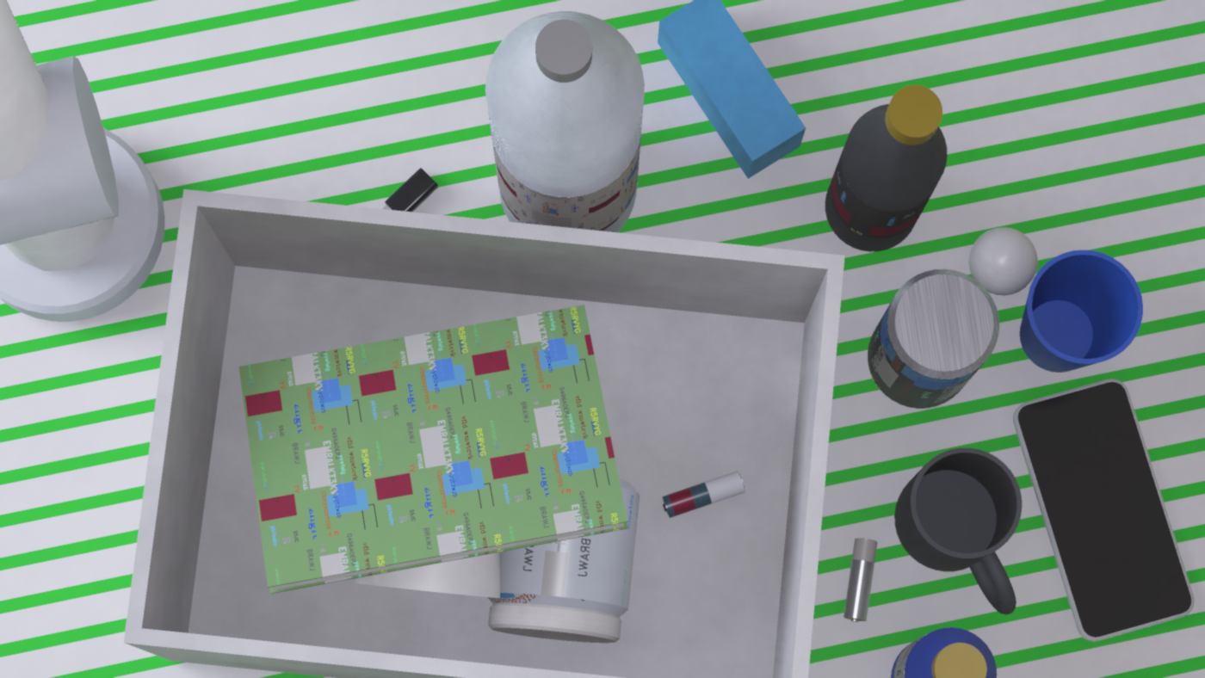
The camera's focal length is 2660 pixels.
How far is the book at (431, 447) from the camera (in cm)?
151.6
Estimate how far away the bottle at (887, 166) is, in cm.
155.4
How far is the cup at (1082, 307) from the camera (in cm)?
158.7
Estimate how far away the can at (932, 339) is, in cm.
156.2
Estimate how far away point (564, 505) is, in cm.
150.5
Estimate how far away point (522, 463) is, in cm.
151.8
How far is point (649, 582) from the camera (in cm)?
165.4
